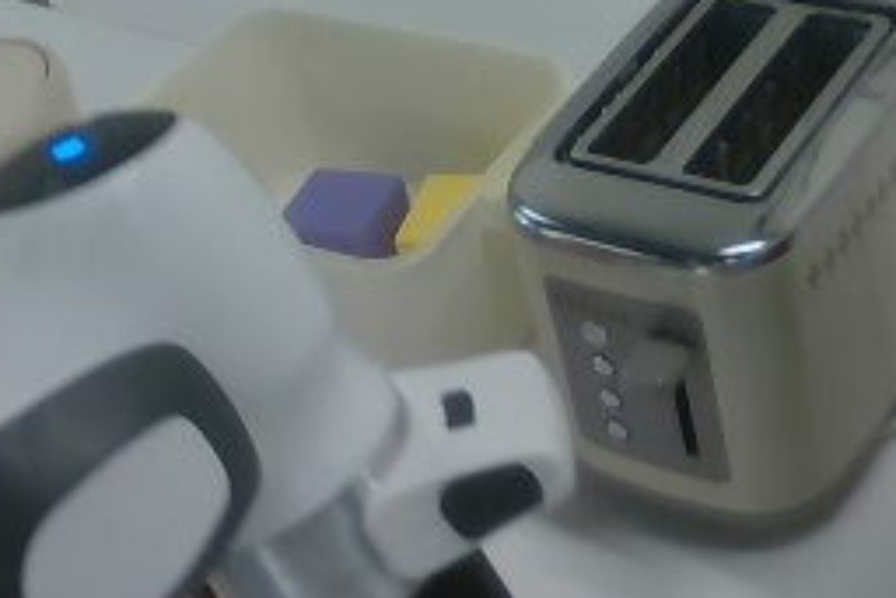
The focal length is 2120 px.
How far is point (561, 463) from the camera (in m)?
0.677
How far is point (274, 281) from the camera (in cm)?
65.0
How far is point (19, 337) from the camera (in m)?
0.611
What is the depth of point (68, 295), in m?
0.616
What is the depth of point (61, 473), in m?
0.591
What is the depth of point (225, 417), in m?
0.631
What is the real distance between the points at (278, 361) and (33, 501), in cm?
9.4
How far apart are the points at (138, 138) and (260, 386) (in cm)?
8.4
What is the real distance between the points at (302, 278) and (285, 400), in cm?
3.8
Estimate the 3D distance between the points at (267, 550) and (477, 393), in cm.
9.0
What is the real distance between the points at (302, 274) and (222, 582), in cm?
10.6
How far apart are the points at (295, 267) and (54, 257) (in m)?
0.081
